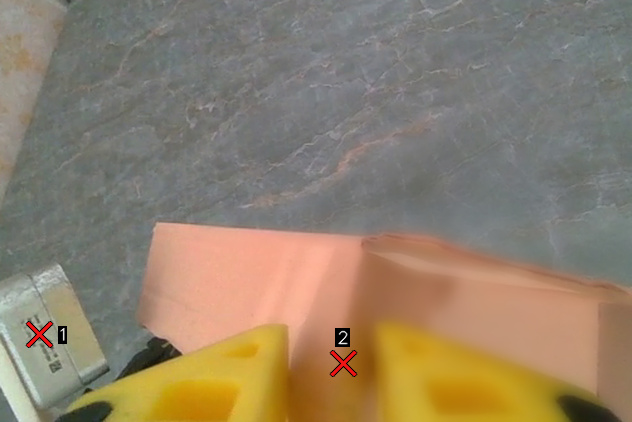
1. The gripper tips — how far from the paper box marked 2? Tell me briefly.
That's about 8 mm.
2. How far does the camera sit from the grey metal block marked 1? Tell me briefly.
About 154 mm.
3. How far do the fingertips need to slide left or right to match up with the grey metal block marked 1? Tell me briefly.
92 mm to the left, approximately.
